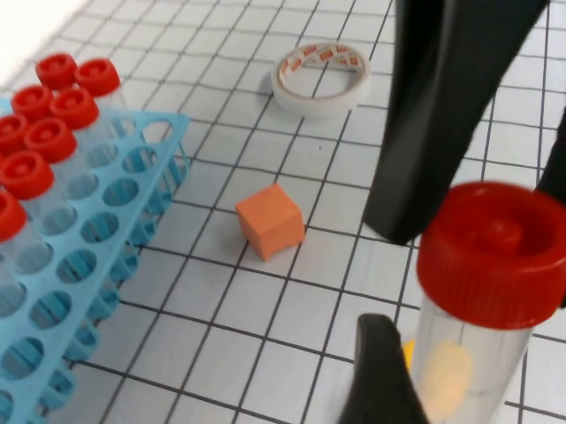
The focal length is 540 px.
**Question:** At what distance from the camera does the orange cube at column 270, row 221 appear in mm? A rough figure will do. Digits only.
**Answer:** 372

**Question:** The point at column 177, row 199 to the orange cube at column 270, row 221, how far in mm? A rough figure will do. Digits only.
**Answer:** 110

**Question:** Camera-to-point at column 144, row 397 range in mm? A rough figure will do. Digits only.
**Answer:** 340

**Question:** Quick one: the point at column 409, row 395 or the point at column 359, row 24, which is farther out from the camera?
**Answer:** point at column 359, row 24

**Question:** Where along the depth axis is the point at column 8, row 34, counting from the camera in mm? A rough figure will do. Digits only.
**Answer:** 586

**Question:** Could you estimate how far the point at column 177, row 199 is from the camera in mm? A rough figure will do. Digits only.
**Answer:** 446

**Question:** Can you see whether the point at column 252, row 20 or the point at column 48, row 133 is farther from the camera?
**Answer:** point at column 252, row 20

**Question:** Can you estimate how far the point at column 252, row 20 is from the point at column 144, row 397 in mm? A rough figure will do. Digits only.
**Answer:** 430

